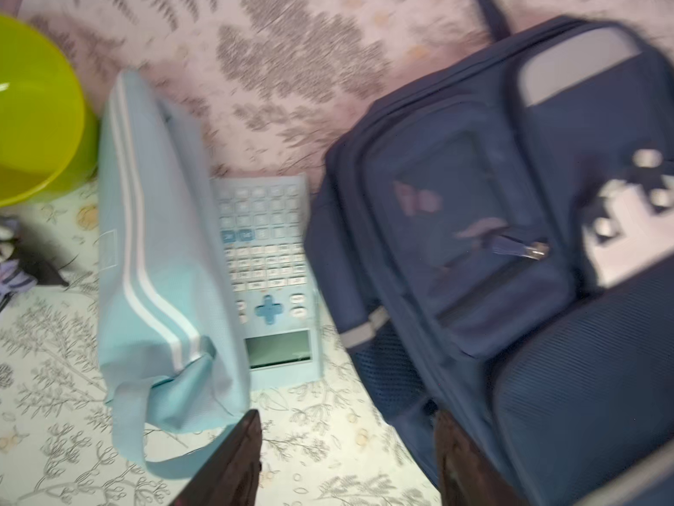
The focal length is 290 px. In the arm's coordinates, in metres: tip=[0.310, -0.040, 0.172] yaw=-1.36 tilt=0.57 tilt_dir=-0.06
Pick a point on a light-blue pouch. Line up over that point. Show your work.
Light-blue pouch: pixel (162, 257)
Going straight down, the gripper lands at: (314, 340)
Error right in the image ~ -0.098 m
Error up in the image ~ 0.060 m
Image right, in the arm's axes = (cos(yaw), sin(yaw)) = (cos(-1.36), sin(-1.36)) = (0.209, -0.978)
Image up, in the arm's axes = (-sin(yaw), cos(yaw)) = (0.978, 0.209)
Move = error right * image right + error up * image up = -0.098 * (0.209, -0.978) + 0.060 * (0.978, 0.209) = (0.038, 0.108) m
Goal = tip + move = (0.310, -0.040) + (0.038, 0.108) = (0.348, 0.068) m
Length of the move = sqrt(0.038**2 + 0.108**2) = 0.114 m
Already lined up (within 0.02 m)? 0.114 >= 0.02, so no
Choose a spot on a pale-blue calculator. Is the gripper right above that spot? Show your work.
Pale-blue calculator: pixel (270, 266)
Going straight down, the gripper lands at: (314, 340)
Error right in the image ~ -0.038 m
Error up in the image ~ 0.058 m
Image right, in the arm's axes = (cos(yaw), sin(yaw)) = (cos(-1.36), sin(-1.36)) = (0.209, -0.978)
Image up, in the arm's axes = (-sin(yaw), cos(yaw)) = (0.978, 0.209)
Move = error right * image right + error up * image up = -0.038 * (0.209, -0.978) + 0.058 * (0.978, 0.209) = (0.049, 0.049) m
Goal = tip + move = (0.310, -0.040) + (0.049, 0.049) = (0.359, 0.009) m
Length of the move = sqrt(0.049**2 + 0.049**2) = 0.069 m
Lined up (within 0.02 m)? 0.069 >= 0.02, so no
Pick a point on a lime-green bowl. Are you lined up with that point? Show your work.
Lime-green bowl: pixel (6, 114)
Going straight down, the gripper lands at: (314, 340)
Error right in the image ~ -0.233 m
Error up in the image ~ 0.164 m
Image right, in the arm's axes = (cos(yaw), sin(yaw)) = (cos(-1.36), sin(-1.36)) = (0.209, -0.978)
Image up, in the arm's axes = (-sin(yaw), cos(yaw)) = (0.978, 0.209)
Move = error right * image right + error up * image up = -0.233 * (0.209, -0.978) + 0.164 * (0.978, 0.209) = (0.112, 0.262) m
Goal = tip + move = (0.310, -0.040) + (0.112, 0.262) = (0.422, 0.222) m
Length of the move = sqrt(0.112**2 + 0.262**2) = 0.285 m
Lined up (within 0.02 m)? 0.285 >= 0.02, so no
